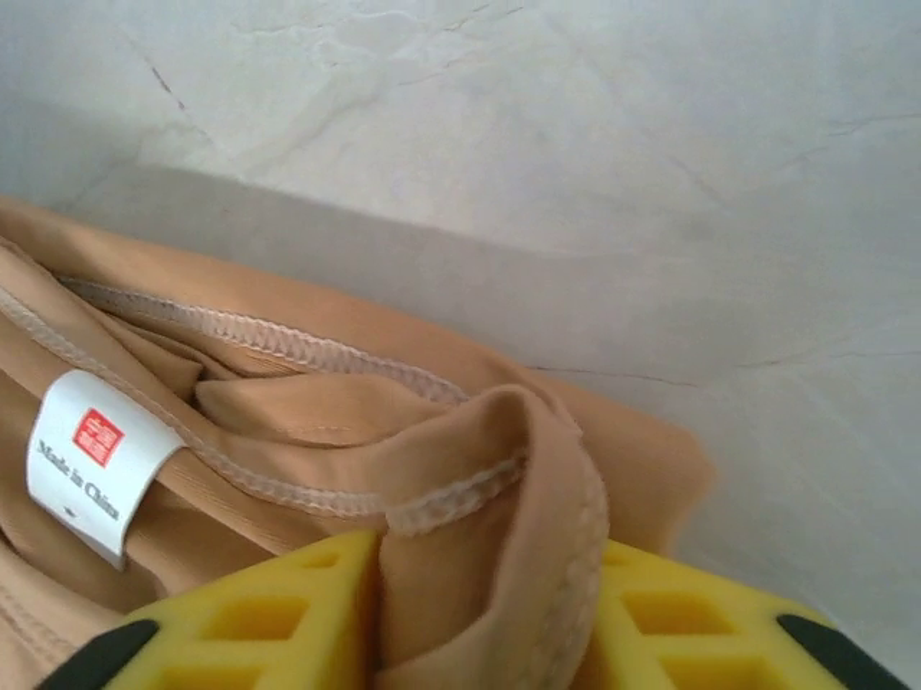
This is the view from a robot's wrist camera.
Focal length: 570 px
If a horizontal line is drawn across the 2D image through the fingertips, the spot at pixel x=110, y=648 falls below it.
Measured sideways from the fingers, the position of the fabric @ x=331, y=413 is 0.024 meters left.
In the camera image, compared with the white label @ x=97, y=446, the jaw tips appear lower.
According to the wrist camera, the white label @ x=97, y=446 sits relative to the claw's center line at 0.012 meters up.
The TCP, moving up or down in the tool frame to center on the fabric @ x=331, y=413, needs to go 0.014 meters up.
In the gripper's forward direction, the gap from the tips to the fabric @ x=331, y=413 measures 0.022 meters.
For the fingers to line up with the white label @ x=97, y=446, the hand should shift 0.066 meters left.
